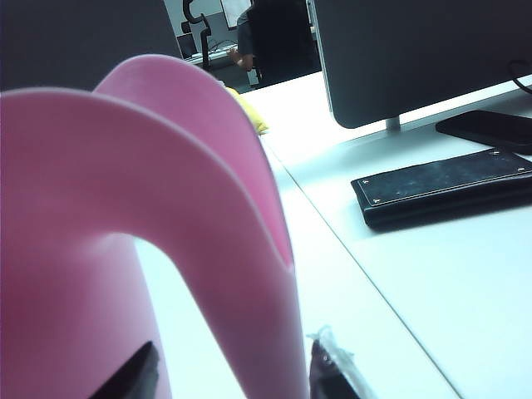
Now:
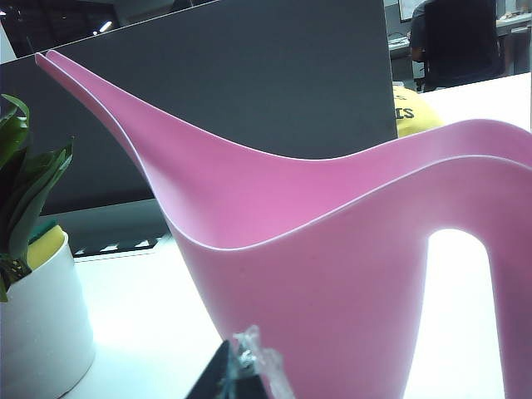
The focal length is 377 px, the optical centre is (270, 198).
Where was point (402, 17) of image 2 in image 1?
[229, 25]
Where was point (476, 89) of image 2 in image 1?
[293, 85]
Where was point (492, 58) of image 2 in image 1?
[313, 59]
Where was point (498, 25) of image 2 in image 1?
[312, 31]
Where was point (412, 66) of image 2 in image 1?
[247, 74]
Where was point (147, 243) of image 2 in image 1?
out of view
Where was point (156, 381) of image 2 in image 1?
out of view
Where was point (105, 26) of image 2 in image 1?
out of view
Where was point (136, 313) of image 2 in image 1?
out of view
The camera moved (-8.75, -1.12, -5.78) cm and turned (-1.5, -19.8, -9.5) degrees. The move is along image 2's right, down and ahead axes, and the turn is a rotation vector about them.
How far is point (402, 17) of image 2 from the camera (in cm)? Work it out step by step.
In image 1: (229, 25)
Lens distortion: small
With the camera's turn undone = (229, 25) rotated by (1.5, 19.8, 9.5) degrees = (393, 13)
Disparity in x = 393 - 402 = -9 px, too small to triangulate
Depth: about 312.1 cm
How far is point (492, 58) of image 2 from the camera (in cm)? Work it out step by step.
In image 1: (313, 59)
Lens distortion: small
With the camera's turn undone = (313, 59) rotated by (1.5, 19.8, 9.5) degrees = (485, 52)
Disparity in x = 485 - 492 = -7 px, too small to triangulate
Depth: about 268.1 cm
